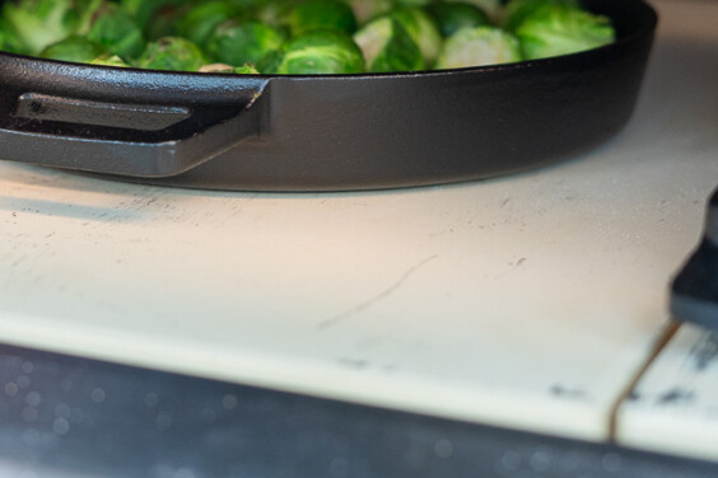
Input: distance from the brussels sprout at pixel (x=562, y=31) to the skillet handle at pixel (x=112, y=118)?
(A) 19.8 centimetres
(B) 11.1 centimetres
Output: (A) 19.8 centimetres
Input: What's the real length of the brussels sprout at pixel (x=562, y=31), longest dimension?
(A) 14.3 centimetres
(B) 7.4 centimetres
(C) 3.9 centimetres
Output: (C) 3.9 centimetres
Input: Find the distance between the cast iron skillet and the camera.
(A) 170.6 centimetres
(B) 107.1 centimetres
(C) 42.2 centimetres
(D) 67.2 centimetres
Output: (D) 67.2 centimetres
